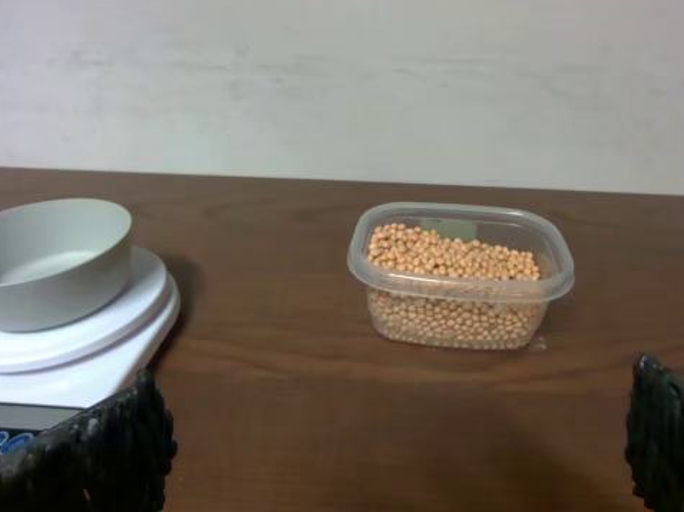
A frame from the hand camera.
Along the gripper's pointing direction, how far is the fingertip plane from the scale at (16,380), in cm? 15.5 cm.
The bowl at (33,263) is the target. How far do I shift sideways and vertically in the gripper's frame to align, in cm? Left 27.8 cm, down 8.7 cm.
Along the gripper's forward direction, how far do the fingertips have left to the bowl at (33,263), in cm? 25.0 cm.
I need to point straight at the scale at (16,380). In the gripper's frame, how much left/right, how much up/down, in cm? Left 23.3 cm, down 12.3 cm.
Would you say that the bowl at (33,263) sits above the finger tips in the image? Yes.
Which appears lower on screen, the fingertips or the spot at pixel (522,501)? The spot at pixel (522,501).
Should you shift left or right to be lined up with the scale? Left.
